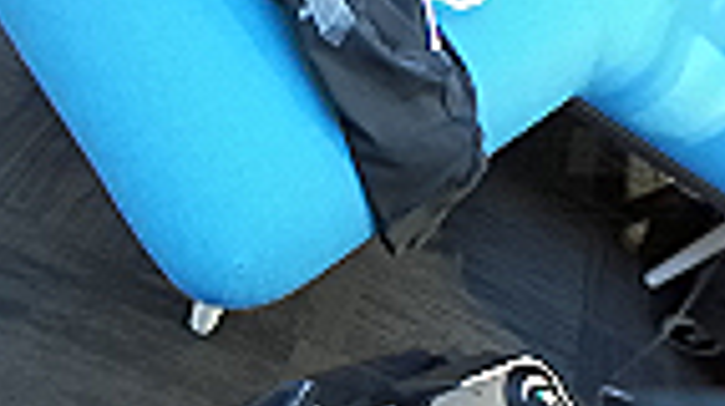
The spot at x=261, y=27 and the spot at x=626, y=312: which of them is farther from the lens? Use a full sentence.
Between the spot at x=261, y=27 and the spot at x=626, y=312, the object deeper in the scene is the spot at x=626, y=312.
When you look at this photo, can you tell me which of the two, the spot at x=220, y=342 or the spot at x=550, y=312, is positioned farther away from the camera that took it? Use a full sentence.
Comparing the spot at x=220, y=342 with the spot at x=550, y=312, the object at greater depth is the spot at x=550, y=312.
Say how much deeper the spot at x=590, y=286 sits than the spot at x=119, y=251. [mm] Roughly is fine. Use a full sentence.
The depth of the spot at x=590, y=286 minus the depth of the spot at x=119, y=251 comes out to 346mm.
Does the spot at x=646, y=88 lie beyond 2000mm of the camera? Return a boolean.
False
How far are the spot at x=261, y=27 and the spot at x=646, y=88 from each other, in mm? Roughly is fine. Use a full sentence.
Measured in 3D, the distance from the spot at x=261, y=27 to the spot at x=646, y=88 is 603mm.
